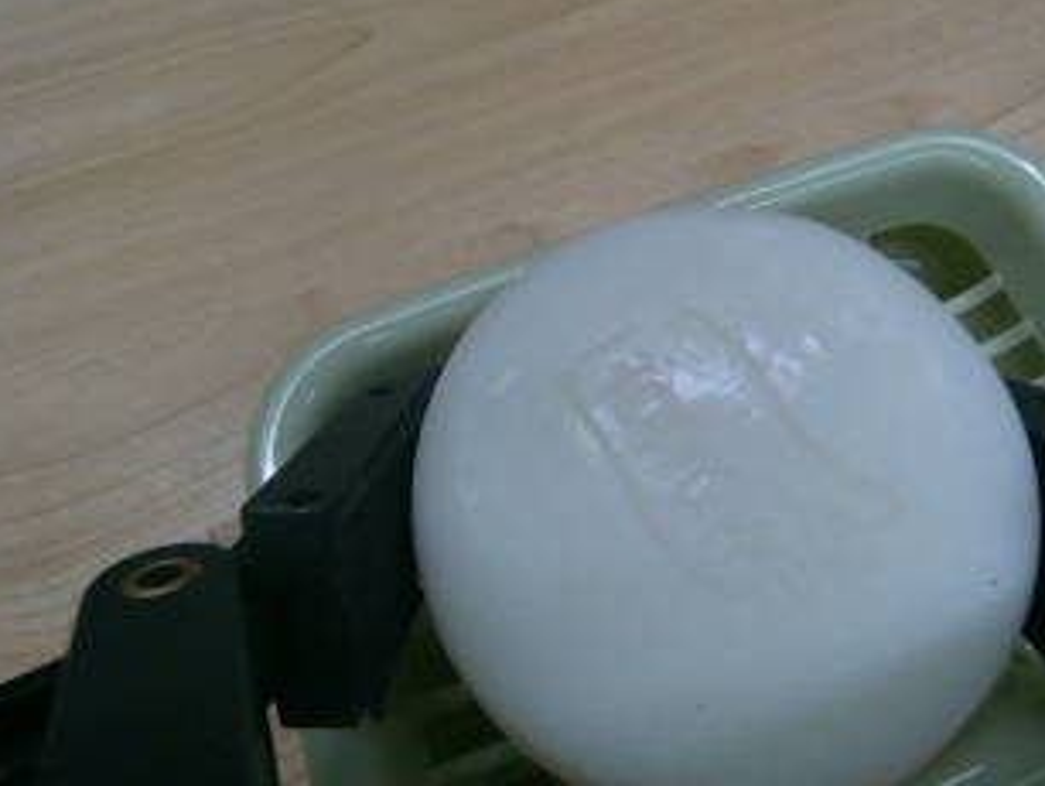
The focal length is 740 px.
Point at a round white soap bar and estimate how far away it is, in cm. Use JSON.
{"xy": [725, 521], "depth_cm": 6.6}
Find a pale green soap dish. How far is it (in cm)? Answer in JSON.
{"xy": [947, 199], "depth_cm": 11.3}
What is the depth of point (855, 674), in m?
0.062
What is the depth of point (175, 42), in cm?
15.8
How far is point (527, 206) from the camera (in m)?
0.144
